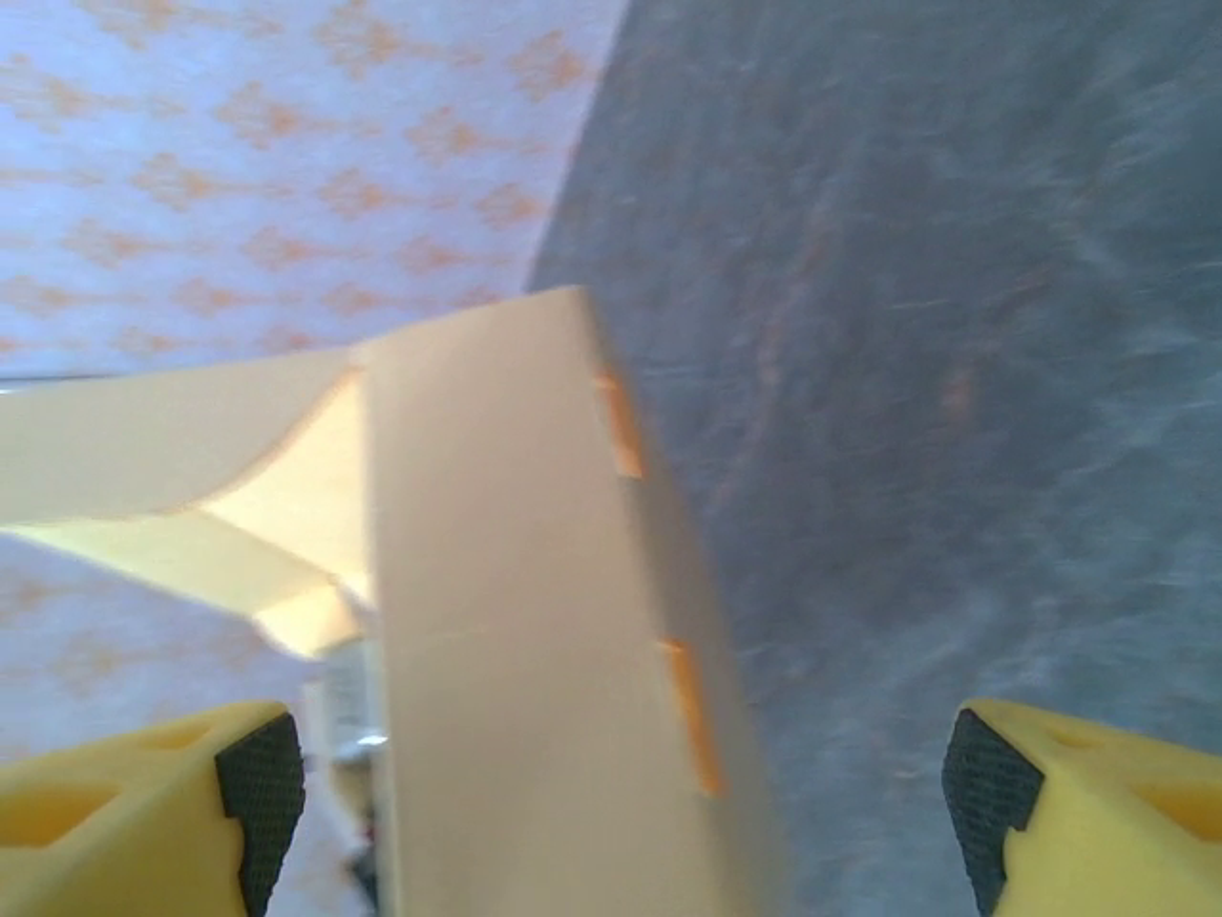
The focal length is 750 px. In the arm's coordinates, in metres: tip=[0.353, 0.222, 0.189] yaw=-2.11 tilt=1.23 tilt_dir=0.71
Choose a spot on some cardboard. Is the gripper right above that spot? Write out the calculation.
Cardboard: pixel (455, 469)
Where the gripper would land: (621, 733)
Gap right in the picture ≈ -0.034 m
Gap up in the picture ≈ 0.030 m
Picture right, in the arm's axes = (cos(yaw), sin(yaw)) = (cos(-2.11), sin(-2.11)) = (-0.513, -0.858)
Picture up, in the arm's axes = (-sin(yaw), cos(yaw)) = (0.858, -0.513)
Move = gap right × picture right + gap up × picture up = -0.034 × (-0.513, -0.858) + 0.030 × (0.858, -0.513) = (0.043, 0.014) m
Goal = tip + move = (0.353, 0.222) + (0.043, 0.014) = (0.396, 0.236) m
Distance to move = √(0.043² + 0.014²) = 0.045 m
Lined up (within 0.02 m)? 0.045 ≥ 0.02, so no
